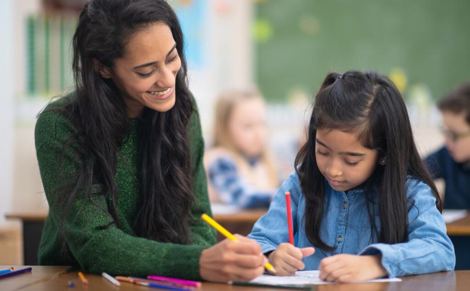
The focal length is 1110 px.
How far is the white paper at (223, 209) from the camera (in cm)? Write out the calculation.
Edges: (211, 209), (241, 209)
Actual size across the line of sight: about 9.1 cm
Apparent size = 241 - 211 = 30 px
Distance = focal length * actual size / apparent size = 1110 * 9.1 / 30 = 336.7 cm
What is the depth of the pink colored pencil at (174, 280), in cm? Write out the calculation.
Edges: (147, 277), (201, 285)
Actual size across the line of sight: about 9.3 cm
Apparent size = sqrt((201 - 147)^2 + (285 - 277)^2) = 55 px
Distance = focal length * actual size / apparent size = 1110 * 9.3 / 55 = 187.7 cm
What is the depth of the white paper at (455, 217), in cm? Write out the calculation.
Edges: (442, 213), (468, 213)
Actual size across the line of sight: about 7.1 cm
Apparent size = 468 - 442 = 26 px
Distance = focal length * actual size / apparent size = 1110 * 7.1 / 26 = 303.1 cm
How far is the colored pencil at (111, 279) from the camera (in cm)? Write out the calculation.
Edges: (101, 273), (120, 285)
Actual size across the line of sight: about 3.8 cm
Apparent size = sqrt((120 - 101)^2 + (285 - 273)^2) = 22 px
Distance = focal length * actual size / apparent size = 1110 * 3.8 / 22 = 191.7 cm
